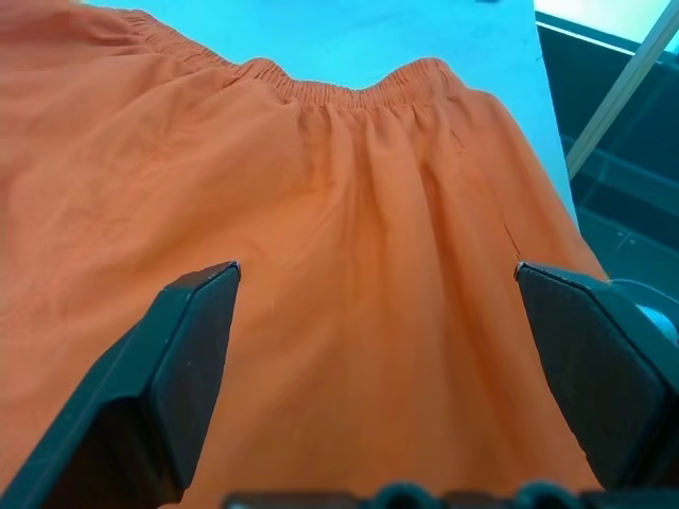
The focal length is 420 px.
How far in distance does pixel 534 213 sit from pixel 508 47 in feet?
0.743

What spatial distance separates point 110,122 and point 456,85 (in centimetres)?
18.4

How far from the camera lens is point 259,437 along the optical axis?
0.126m

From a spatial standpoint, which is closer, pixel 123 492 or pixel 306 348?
pixel 123 492

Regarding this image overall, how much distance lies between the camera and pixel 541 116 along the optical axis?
28.0 cm

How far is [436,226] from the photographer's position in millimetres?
186

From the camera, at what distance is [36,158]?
0.180 m

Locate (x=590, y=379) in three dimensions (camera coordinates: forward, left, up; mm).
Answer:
(75, -45, -22)

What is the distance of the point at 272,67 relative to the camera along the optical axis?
0.248m

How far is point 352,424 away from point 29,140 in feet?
0.608

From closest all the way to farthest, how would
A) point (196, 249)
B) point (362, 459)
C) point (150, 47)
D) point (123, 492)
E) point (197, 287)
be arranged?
point (123, 492)
point (197, 287)
point (362, 459)
point (196, 249)
point (150, 47)

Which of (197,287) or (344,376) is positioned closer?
(197,287)

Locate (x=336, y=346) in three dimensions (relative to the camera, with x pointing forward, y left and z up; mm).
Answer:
(144, 1, -31)

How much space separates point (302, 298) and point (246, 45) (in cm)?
22.5

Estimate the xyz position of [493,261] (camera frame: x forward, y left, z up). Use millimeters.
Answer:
(173, -64, -2)

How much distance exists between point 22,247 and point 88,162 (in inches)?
1.85

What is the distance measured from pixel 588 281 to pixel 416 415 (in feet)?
0.242

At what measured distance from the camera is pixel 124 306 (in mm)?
147

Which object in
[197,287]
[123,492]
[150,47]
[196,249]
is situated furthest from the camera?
[150,47]

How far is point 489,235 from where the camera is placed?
181 mm

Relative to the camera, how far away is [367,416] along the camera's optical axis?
131 millimetres

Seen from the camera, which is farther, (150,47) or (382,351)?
(150,47)

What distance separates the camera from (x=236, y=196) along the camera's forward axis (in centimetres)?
18.2
